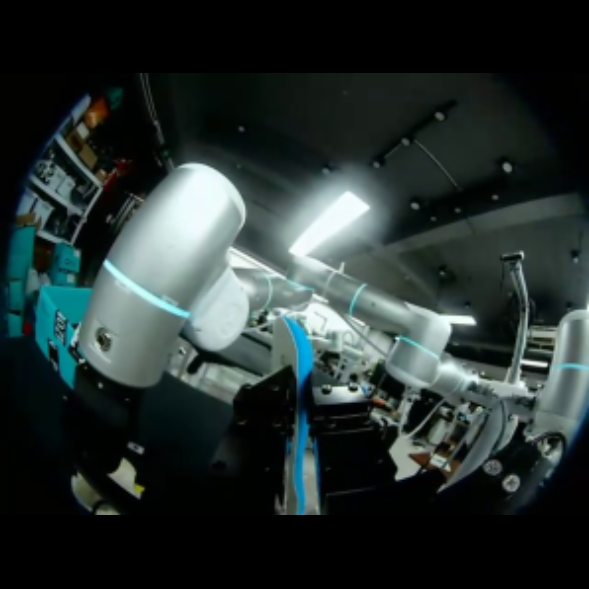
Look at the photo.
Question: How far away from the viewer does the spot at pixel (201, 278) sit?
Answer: ~0.5 ft

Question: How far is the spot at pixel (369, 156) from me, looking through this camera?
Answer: ~5.0 ft

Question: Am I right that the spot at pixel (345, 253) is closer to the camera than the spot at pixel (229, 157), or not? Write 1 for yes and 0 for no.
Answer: 0

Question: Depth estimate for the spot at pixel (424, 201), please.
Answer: ~5.5 ft

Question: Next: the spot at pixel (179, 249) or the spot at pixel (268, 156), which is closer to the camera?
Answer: the spot at pixel (179, 249)

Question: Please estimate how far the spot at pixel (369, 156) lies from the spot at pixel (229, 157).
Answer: ~6.8 ft

